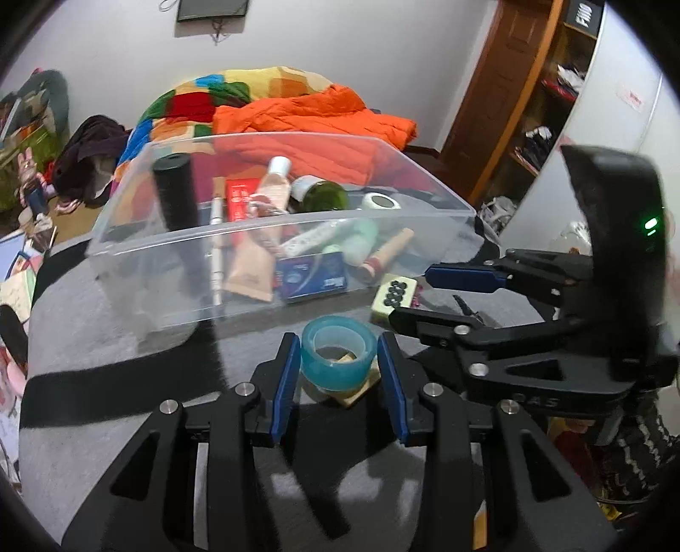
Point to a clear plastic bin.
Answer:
(272,238)

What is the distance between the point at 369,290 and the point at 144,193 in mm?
201

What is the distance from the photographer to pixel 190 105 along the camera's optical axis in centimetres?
54.1

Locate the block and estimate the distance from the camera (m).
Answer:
(393,297), 0.177 m

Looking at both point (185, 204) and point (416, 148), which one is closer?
point (185, 204)

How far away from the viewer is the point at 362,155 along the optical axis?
0.933 ft

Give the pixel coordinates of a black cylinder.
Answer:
(174, 193)

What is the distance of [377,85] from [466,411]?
6.901ft

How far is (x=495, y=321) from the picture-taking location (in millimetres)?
210

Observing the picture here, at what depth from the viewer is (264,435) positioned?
0.061m

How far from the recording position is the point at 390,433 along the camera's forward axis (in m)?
0.125

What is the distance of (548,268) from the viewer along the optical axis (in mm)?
135

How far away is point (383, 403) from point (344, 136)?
10.06 inches

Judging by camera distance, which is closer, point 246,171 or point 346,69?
point 246,171

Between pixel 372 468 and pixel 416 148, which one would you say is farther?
pixel 416 148

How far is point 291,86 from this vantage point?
0.697m

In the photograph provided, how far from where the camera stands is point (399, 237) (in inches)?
6.67

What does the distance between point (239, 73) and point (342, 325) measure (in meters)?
0.921

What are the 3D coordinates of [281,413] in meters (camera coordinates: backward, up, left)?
(-0.071, -0.043, 0.018)

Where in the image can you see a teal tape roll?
[339,358]

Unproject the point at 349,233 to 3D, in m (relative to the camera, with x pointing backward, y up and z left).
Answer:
(-0.147, 0.023, -0.005)
